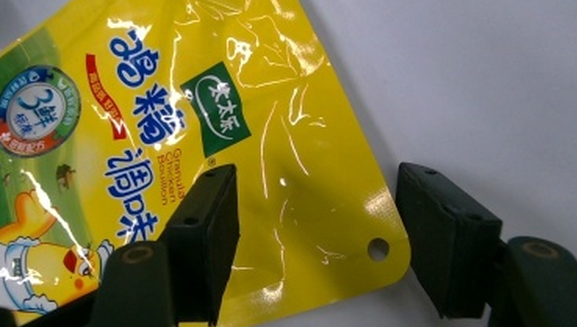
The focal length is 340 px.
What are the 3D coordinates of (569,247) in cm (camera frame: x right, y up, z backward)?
(7.8, -2.3, -9.3)

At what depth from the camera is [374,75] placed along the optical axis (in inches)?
4.52

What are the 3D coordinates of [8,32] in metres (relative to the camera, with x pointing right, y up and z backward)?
(-0.153, 0.072, -0.185)

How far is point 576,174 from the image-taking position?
94mm

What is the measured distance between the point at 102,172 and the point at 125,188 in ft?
0.04

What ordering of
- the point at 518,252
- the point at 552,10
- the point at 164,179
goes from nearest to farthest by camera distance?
the point at 518,252 → the point at 552,10 → the point at 164,179

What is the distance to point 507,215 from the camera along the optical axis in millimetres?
99

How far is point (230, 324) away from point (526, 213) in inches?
3.94

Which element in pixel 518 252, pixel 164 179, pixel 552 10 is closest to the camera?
pixel 518 252

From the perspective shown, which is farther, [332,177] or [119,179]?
[119,179]

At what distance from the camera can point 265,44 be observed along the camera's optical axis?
119 mm

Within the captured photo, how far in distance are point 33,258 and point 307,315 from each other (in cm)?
11.2

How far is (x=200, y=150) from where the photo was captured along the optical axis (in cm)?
12.5

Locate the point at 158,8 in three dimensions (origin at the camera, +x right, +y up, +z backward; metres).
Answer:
(-0.051, 0.061, -0.132)

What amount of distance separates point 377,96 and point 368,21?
2.7 cm

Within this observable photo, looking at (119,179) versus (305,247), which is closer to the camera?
(305,247)

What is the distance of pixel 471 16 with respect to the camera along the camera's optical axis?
105mm

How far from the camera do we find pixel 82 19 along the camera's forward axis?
0.14 metres

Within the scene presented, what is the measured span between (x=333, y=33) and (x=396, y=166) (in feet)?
0.17

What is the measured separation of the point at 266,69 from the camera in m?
0.12

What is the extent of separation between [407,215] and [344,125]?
0.03 metres

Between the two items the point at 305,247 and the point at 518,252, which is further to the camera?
the point at 305,247

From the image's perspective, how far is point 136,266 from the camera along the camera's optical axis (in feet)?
0.20
